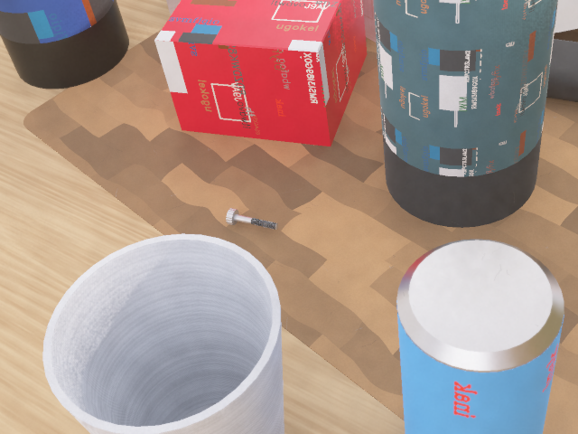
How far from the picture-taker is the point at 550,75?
0.508 meters

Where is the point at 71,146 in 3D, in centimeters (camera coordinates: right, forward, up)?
(-14.6, 55.5, 4.8)

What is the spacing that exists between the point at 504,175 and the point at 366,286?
93 millimetres

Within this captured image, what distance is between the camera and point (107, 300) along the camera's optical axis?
338 mm

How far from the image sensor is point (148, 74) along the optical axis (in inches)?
23.59

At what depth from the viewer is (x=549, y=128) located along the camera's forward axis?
0.505m

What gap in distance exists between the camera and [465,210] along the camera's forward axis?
45.0cm

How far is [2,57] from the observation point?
64.2 cm

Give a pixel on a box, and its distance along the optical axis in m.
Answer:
[264, 66], 0.487 m

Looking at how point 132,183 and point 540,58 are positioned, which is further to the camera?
point 132,183

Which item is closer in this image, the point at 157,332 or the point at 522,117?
the point at 157,332

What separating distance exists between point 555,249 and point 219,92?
22.1 centimetres

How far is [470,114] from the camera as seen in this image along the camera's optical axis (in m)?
0.400

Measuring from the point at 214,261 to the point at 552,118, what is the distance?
0.272 metres

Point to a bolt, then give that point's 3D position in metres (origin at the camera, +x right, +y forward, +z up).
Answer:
(236,218), at (-0.031, 0.481, -0.001)

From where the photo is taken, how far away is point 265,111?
20.22 inches

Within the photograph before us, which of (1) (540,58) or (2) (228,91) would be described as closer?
(1) (540,58)

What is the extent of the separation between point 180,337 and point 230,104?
7.65 inches

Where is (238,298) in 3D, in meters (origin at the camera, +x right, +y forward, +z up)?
(-0.021, 0.344, -0.034)
